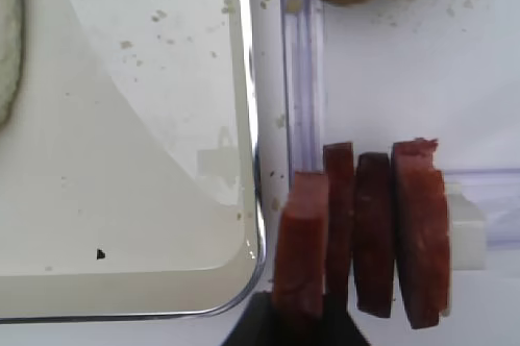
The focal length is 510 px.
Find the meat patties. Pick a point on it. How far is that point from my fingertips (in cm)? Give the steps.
Where the fingertips would meet: at (296, 334), depth ≈ 11.9 cm
Meat patties: at (373, 232), depth ≈ 16.0 cm
Ahead = object depth − fingertip depth = 16.0 − 11.9 = 4.1 cm
Right of the fingertips ≈ 2.4 cm
Down from the fingertips ≈ -2.1 cm
Distance = √(ahead² + right² + down²) = √(4.1² + 2.4² + (-2.1)²) = 5.2 cm
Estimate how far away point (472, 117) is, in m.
0.20
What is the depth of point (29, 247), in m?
0.22
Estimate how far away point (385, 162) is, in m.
0.17
